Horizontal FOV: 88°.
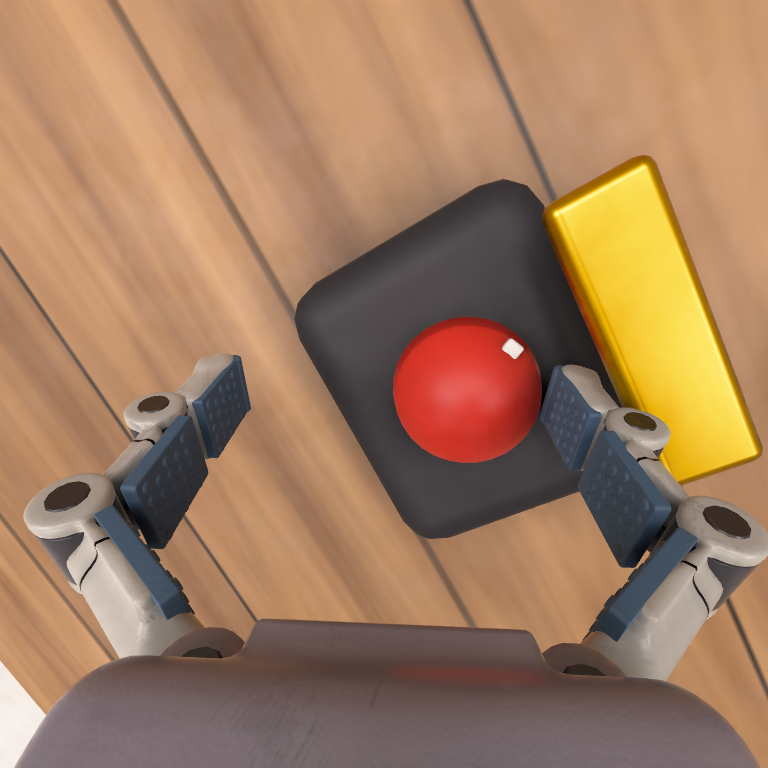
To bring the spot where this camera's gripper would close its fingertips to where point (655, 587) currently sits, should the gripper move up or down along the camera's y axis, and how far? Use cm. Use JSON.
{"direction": "down", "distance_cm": 3.5}

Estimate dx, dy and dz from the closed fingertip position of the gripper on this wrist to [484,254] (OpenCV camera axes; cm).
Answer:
(3.1, -4.6, -0.3)

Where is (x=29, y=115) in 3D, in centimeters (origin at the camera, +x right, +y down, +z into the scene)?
(-17.5, -13.3, 19.4)

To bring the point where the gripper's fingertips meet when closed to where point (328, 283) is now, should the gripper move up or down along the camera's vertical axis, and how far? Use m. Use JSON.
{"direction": "up", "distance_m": 0.040}

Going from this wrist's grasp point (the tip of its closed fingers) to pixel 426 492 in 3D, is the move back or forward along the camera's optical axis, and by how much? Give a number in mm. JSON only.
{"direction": "forward", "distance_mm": 25}

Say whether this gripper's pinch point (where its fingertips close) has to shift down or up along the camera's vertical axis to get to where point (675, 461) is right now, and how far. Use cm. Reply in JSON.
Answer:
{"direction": "down", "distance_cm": 2.2}

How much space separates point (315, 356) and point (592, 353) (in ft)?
0.35

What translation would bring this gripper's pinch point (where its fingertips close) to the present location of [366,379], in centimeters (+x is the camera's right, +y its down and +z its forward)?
(-1.1, -0.2, 1.6)

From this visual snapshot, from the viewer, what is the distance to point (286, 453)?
0.22 meters

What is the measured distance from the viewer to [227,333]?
0.21 metres

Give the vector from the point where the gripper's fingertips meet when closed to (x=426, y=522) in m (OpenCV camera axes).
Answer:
(0.015, 0.059, 0.029)

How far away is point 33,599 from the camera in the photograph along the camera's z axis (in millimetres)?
287

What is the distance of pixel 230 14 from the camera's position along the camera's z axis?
16.9 centimetres

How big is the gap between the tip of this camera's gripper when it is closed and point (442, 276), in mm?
43

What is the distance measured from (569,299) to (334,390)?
0.314 feet

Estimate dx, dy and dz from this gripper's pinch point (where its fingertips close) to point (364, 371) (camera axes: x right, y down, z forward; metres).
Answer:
(-0.011, -0.005, 0.015)

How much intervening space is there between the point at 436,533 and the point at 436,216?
130mm

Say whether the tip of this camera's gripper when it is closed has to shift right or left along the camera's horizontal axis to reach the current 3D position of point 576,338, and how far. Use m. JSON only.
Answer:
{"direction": "right", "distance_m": 0.065}

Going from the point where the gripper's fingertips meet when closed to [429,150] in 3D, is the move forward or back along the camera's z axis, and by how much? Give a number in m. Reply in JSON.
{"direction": "forward", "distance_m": 0.031}

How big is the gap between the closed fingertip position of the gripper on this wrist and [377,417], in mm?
24
